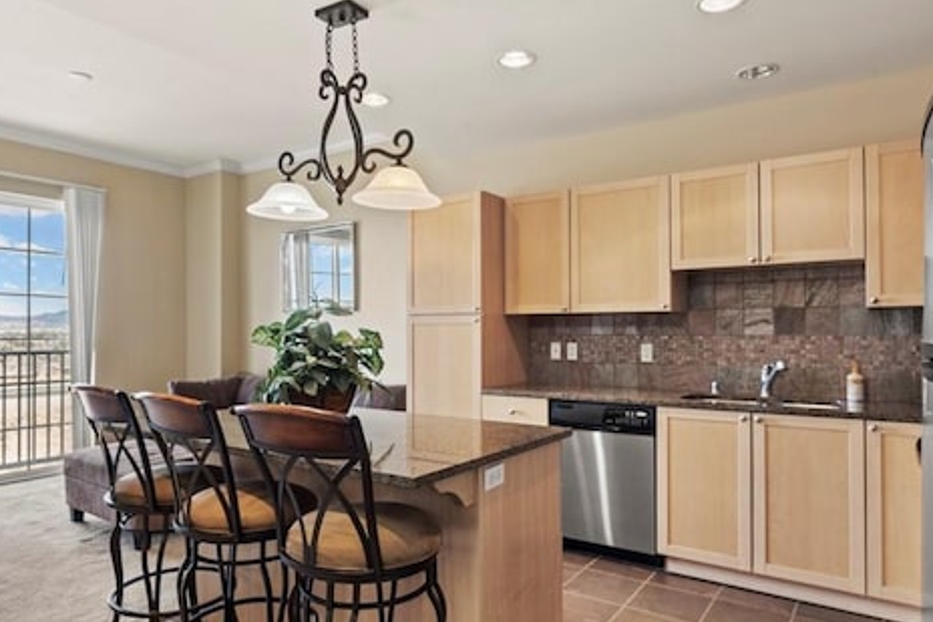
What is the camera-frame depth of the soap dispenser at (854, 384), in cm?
315.1
